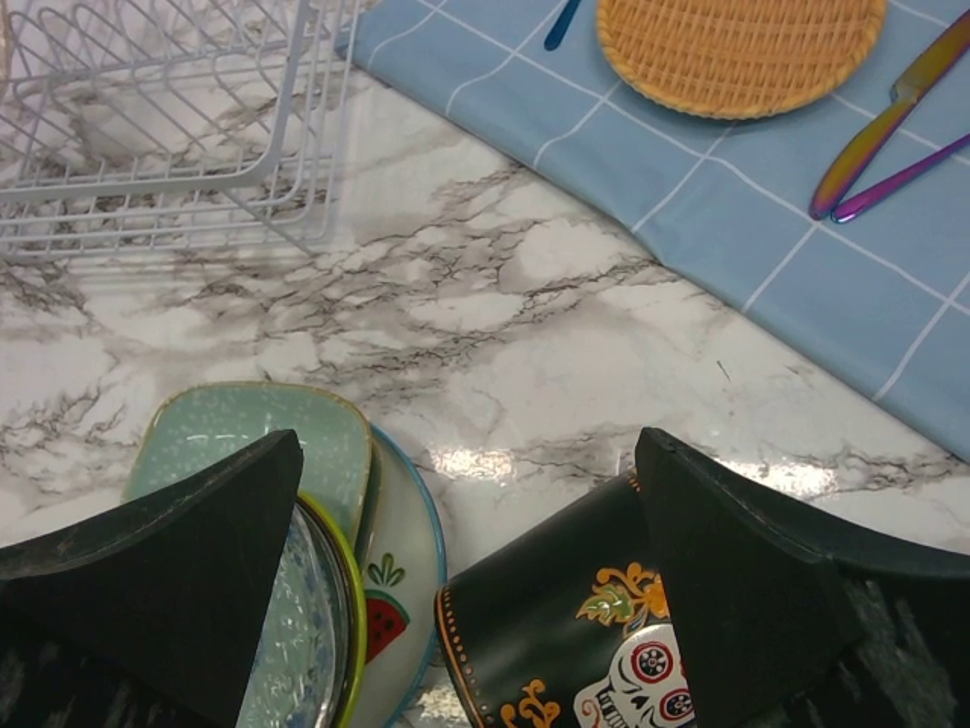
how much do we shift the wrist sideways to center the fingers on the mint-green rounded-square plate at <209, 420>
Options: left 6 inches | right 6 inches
left 6 inches
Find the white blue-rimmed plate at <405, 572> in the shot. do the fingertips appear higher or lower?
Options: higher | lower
higher
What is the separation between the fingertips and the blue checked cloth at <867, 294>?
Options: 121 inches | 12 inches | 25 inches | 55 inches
12 inches
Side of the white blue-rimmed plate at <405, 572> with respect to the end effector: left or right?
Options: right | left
left
